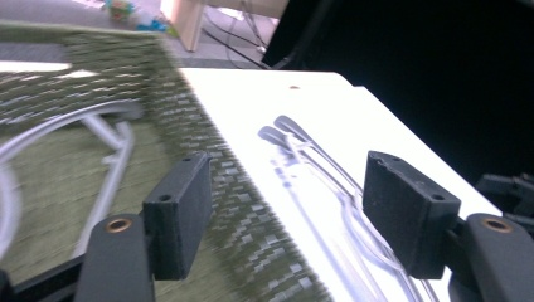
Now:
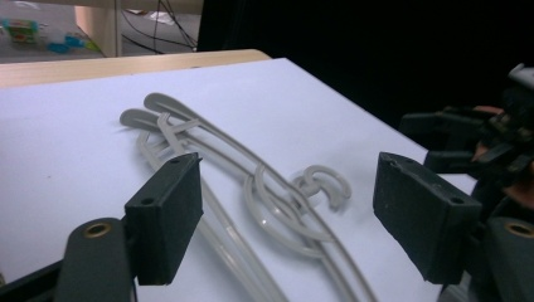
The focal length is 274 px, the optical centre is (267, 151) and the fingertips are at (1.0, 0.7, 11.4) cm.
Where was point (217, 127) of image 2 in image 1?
[324, 151]
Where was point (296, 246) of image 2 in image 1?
[380, 256]
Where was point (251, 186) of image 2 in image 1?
[351, 205]
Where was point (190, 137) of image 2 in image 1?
[307, 156]
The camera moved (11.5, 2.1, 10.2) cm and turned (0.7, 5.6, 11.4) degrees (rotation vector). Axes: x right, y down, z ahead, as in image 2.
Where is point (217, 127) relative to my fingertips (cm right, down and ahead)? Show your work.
Match in image 1: (324, 151)
Lens distortion: small
With the camera's turn undone = (324, 151) rotated by (-0.7, -5.6, -11.4) degrees = (296, 146)
Shift in x = 296 - 217 = 79 px
Pixels from centre = 296 - 267 = 29 px
Depth = (focal length * move right - pixels from centre * move ahead) / shift = (274 * 11.5 - 29 * 10.2) / 79 = (3151 - 295.8) / 79 = 2855.2 / 79 = 36.1 cm
Right of the camera = (x - centre x) * depth / focal length = (217 - 267) * 36.1 / 274 = -6.6 cm
Down from the camera = (y - centre y) * depth / focal length = (127 - 151) * 36.1 / 274 = -3.2 cm
From the fingertips = (right, down, depth) - fingertips = (-6.6, -3.2, 36.1) - (1.0, 0.7, 11.4) = (-7.6, -3.9, 24.7) cm
If I closed now, would that point be between the fingertips? no
